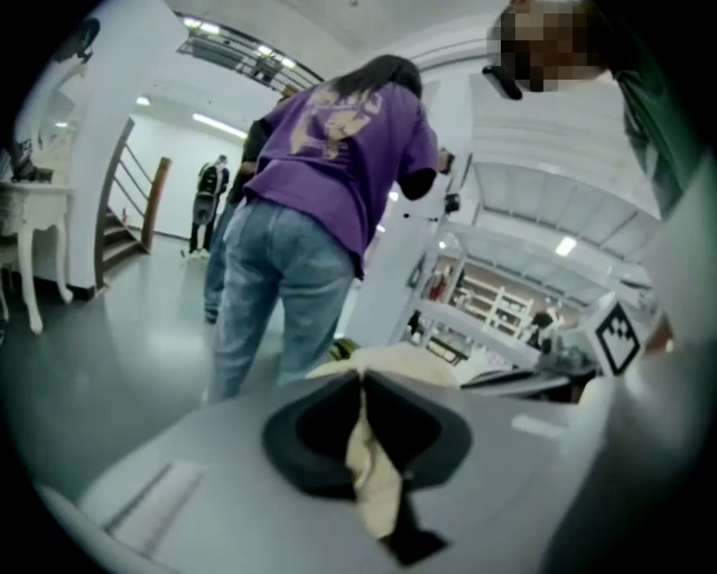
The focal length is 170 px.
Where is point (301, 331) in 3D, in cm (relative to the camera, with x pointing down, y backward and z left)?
(10.8, -38.9, 14.0)

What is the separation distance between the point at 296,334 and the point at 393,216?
0.741m

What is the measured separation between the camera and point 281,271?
34.6 centimetres

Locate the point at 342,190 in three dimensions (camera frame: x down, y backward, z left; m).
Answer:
(-0.204, -0.325, 0.037)

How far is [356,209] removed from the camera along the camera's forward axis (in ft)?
1.174

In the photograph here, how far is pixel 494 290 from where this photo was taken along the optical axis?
14.464 ft

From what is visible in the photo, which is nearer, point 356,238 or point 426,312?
point 356,238

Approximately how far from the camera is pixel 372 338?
2.751 ft

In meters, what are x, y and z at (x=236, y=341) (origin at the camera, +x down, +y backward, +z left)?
(0.146, -0.381, 0.329)

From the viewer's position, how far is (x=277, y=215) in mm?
287

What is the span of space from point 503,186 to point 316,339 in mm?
1265

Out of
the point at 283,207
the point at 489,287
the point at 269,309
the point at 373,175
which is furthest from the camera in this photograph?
the point at 489,287

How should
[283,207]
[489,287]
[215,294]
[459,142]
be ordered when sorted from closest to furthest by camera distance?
[283,207], [459,142], [215,294], [489,287]

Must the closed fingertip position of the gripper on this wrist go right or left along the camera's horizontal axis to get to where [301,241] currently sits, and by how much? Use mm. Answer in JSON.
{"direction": "left", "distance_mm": 118}

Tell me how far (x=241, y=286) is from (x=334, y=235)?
246 millimetres

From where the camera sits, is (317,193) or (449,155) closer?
(317,193)

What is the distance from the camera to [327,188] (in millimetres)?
308

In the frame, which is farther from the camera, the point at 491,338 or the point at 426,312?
the point at 426,312

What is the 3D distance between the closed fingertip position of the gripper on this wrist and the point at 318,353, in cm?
35.7

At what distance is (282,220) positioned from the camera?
28.5cm

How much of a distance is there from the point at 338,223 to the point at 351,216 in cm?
4.0

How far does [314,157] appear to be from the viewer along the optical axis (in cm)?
29.4

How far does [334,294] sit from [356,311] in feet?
1.894

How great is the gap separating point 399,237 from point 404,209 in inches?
6.04

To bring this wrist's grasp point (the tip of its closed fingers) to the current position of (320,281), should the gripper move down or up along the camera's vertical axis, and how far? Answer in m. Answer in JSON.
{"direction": "up", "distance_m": 0.064}

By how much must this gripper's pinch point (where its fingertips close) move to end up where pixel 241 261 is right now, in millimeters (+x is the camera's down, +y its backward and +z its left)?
(-109, -214, 268)

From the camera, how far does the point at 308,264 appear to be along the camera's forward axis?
0.322 metres
